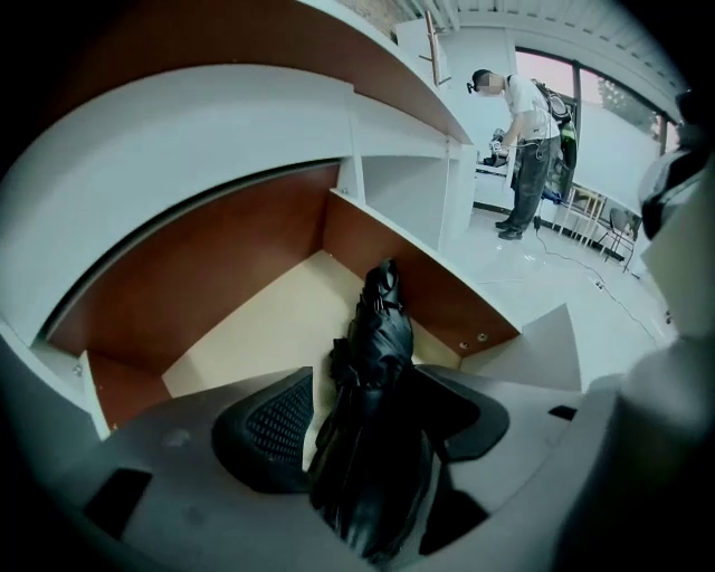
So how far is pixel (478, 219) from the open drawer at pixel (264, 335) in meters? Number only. 2.326
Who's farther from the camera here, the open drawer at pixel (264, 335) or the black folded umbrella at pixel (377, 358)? open drawer
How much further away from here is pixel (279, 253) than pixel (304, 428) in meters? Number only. 0.106
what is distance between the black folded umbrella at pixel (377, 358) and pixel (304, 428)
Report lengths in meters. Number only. 0.052
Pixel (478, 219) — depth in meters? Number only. 1.708
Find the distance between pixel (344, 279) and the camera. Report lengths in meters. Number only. 0.216
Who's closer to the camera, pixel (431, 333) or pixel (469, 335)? pixel (469, 335)
